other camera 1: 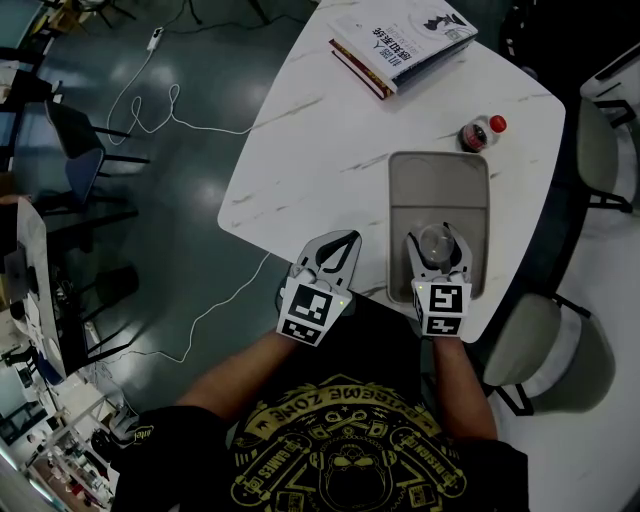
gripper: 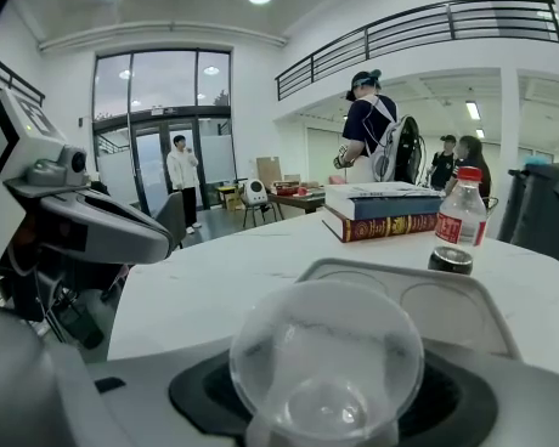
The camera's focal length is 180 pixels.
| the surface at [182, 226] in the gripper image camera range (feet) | 5.0 |
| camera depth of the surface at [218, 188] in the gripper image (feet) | 17.2 |
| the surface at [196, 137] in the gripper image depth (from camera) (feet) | 16.0 |
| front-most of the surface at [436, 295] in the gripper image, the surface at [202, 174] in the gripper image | surface at [436, 295] in the gripper image |
